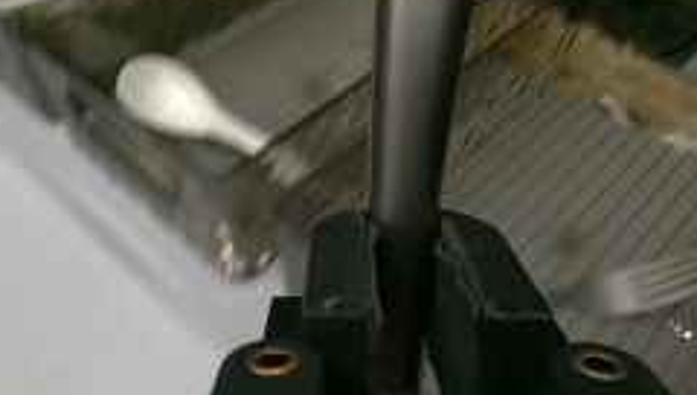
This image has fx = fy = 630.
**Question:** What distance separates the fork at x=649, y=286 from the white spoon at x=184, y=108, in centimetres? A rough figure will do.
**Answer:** 26 centimetres

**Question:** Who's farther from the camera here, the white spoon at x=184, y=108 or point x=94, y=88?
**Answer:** the white spoon at x=184, y=108

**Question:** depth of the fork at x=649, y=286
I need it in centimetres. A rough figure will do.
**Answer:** 30 centimetres

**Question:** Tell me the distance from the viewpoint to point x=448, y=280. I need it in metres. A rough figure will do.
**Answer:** 0.09 metres

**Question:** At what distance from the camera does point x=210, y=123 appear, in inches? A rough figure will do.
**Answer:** 14 inches

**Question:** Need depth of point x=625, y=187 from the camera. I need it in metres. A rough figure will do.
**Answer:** 0.35 metres

